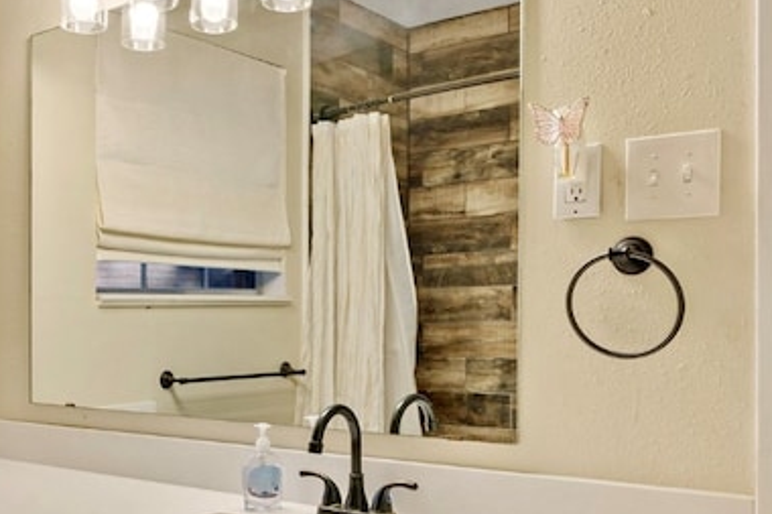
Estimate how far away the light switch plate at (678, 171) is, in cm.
143.7
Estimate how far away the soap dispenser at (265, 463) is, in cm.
179.7
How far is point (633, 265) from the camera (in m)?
1.477
